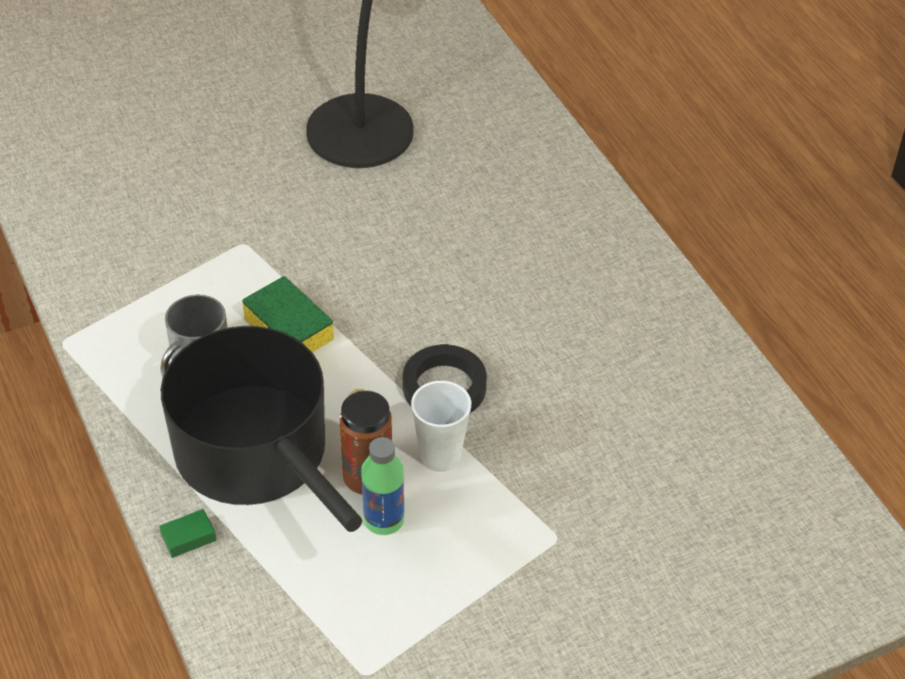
Camera-to-bottle at <383, 488> range in m?
Around 1.94 m.

Give me the depth of the jar at <360, 431>. [m]
Around 1.95 m.

what depth is the block at <188, 533> at
[m]
Around 1.98 m.

What's the difference between how far point <101, 494> is and how far the sponge at <288, 313> is from the camera in m?
Around 0.80 m.

How far is point <348, 159> beyond point <224, 649> as seen from the camera in m?
Around 0.54 m.

Between point <731, 69> and point <217, 368>, which is further from where the shot was taken?
Point <731, 69>.

How far does the camera sit from point <870, 540> in m?
Around 2.01 m.

Guess how far point <281, 356> is from the lens. [m]
Around 2.11 m.

